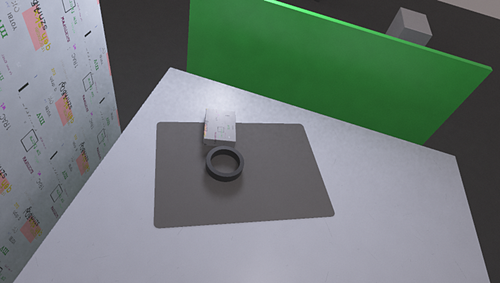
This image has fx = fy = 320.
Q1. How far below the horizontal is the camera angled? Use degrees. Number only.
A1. 48

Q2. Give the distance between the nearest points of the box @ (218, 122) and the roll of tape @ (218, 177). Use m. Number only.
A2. 0.015

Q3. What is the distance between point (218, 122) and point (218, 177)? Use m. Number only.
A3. 0.172

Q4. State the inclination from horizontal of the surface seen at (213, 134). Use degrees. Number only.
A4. 0

